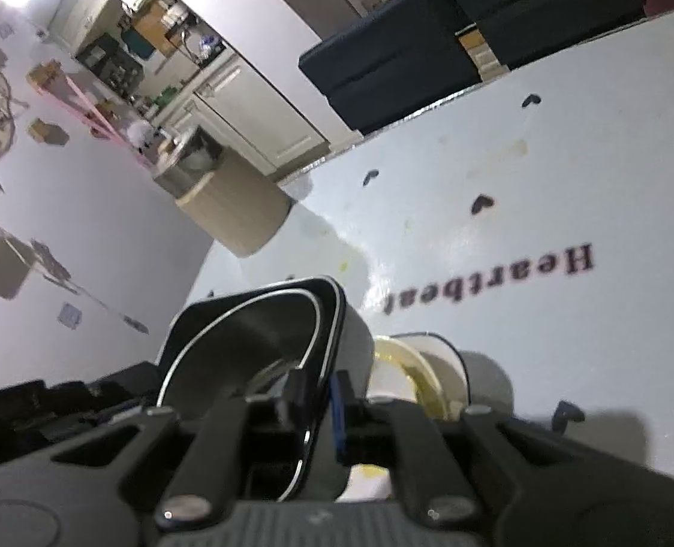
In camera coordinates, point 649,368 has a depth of 23.8 cm.
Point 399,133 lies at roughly 65.2 cm from the camera.
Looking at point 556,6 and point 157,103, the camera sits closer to point 556,6.
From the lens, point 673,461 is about 19.3 cm away.
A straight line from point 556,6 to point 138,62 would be 316.1 cm long.
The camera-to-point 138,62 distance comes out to 291.1 cm.
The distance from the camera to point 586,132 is 39.3 cm.
